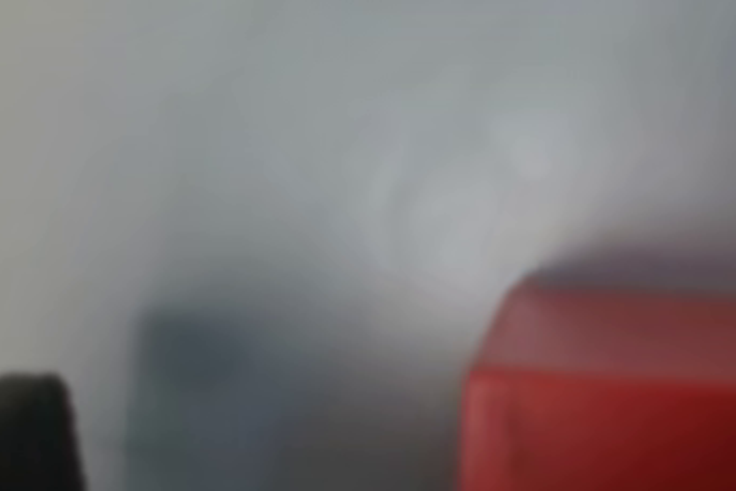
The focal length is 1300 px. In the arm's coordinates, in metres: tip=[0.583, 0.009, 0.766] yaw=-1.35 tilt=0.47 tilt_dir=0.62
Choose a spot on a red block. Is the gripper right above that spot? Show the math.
Red block: pixel (674, 451)
Where the gripper would land: (570, 423)
Offset right in the image ≈ 0.011 m
Offset up in the image ≈ 0.003 m
Image right, in the arm's axes = (cos(yaw), sin(yaw)) = (cos(-1.35), sin(-1.35)) = (0.219, -0.976)
Image up, in the arm's axes = (-sin(yaw), cos(yaw)) = (0.976, 0.219)
Move = offset right · image right + offset up · image up = 0.011 · (0.219, -0.976) + 0.003 · (0.976, 0.219) = (0.005, -0.010) m
Goal = tip + move = (0.583, 0.009) + (0.005, -0.010) = (0.588, -0.001) m
Length of the move = √(0.005² + (-0.010)²) = 0.011 m
Lined up (within 0.02 m)? 0.011 < 0.02, so yes
